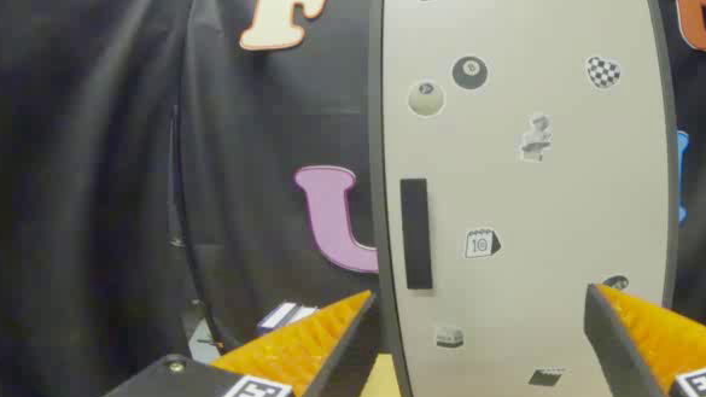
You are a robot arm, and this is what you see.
Measure the straight-line distance from the closed cabinet at pixel (529, 185) to the spot at (517, 118). Roughly 87 millimeters.
Give me the range from the camera to the spot at (255, 192). Roughly 1014 millimeters.
Work out how much farther the spot at (362, 12) lies from the camera than the closed cabinet at pixel (529, 185) does. Roughly 464 millimeters.
What is the depth value of the spot at (220, 112)? Roughly 996 millimeters.
Depth check: which is nearer the camera, the spot at (517, 118) or the spot at (276, 161)? The spot at (517, 118).
